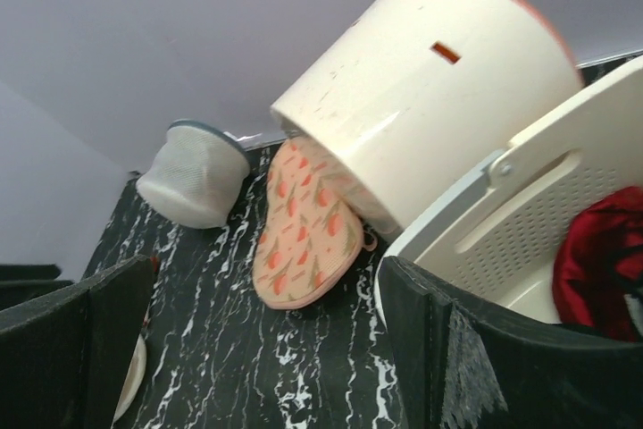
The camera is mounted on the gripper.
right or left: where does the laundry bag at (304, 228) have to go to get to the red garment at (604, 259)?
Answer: right
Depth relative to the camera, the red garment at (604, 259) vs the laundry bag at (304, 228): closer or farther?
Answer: closer
